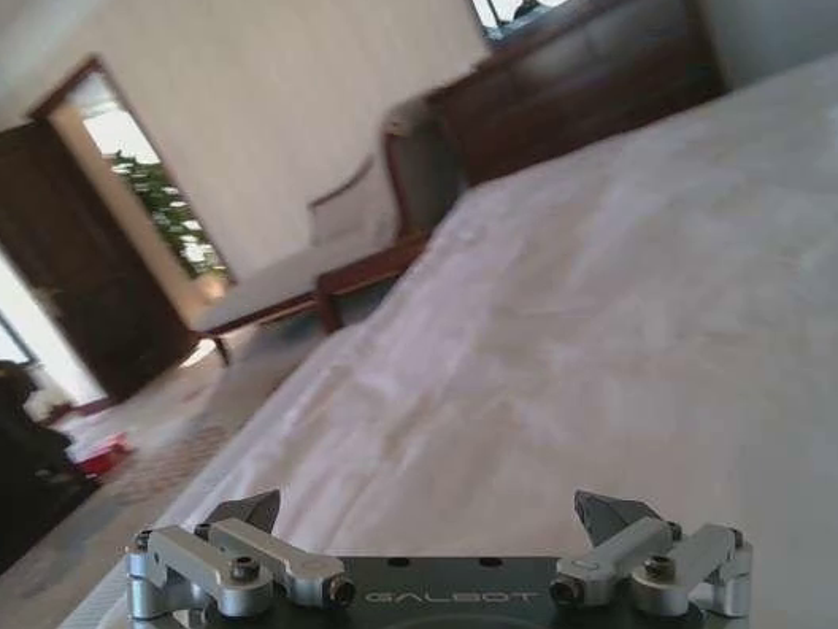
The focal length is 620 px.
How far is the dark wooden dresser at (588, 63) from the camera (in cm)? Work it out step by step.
Real span ≈ 111.2 cm
Opposite edges: (441, 119), (704, 21)
Span in pixels = √((704 - 441)² + (119 - 21)²) = 281 px
Depth = focal length × real span / span in pixels = 620 × 111.2 / 281 = 245.4 cm
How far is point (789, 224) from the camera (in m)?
0.57
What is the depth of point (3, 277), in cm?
425.0
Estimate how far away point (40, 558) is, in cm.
260.4
